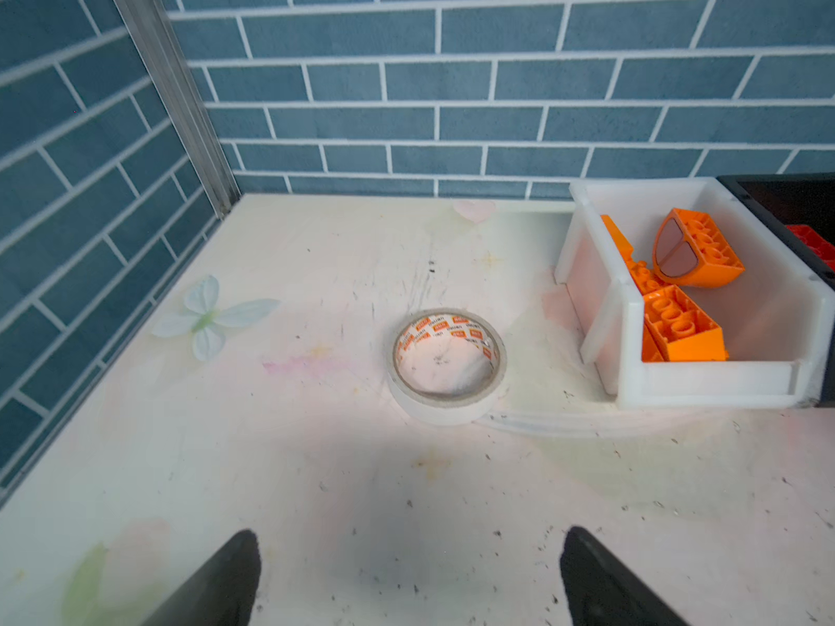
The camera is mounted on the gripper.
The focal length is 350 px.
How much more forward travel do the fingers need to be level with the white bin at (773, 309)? 0.160 meters from the fingertips.
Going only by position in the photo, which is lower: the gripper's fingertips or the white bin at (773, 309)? In the photo, the gripper's fingertips appear lower than the white bin at (773, 309).
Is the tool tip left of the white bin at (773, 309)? Yes.
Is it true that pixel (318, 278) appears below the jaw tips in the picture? No.
